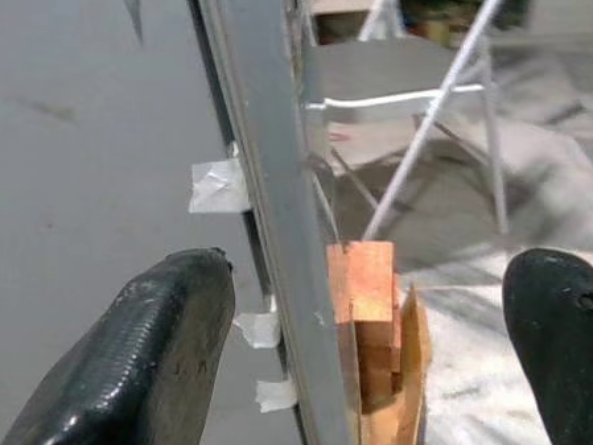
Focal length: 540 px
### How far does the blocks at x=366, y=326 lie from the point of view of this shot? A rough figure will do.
The camera is 84 cm from the blocks at x=366, y=326.

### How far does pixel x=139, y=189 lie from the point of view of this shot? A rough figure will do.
The camera is 32 cm from pixel x=139, y=189.

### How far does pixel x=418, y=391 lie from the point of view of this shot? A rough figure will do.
The camera is 86 cm from pixel x=418, y=391.

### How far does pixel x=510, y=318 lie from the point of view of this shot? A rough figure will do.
The camera is 10 cm from pixel x=510, y=318.

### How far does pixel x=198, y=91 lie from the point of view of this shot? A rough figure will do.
The camera is 28 cm from pixel x=198, y=91.

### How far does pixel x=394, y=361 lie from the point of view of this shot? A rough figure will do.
The camera is 89 cm from pixel x=394, y=361.

